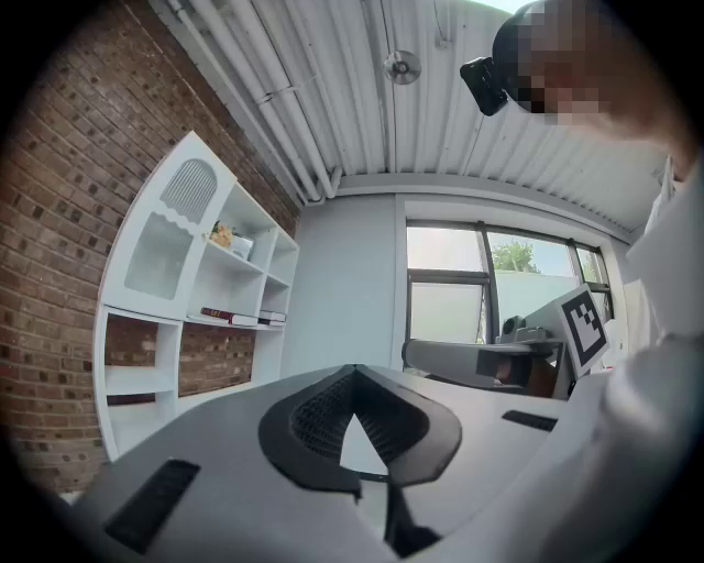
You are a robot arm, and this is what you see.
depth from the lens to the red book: 2.1 feet.
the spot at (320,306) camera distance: 4.6 feet.
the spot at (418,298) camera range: 5.5 feet.
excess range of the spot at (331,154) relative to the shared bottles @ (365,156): Not in the image.
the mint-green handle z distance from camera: Not in frame.
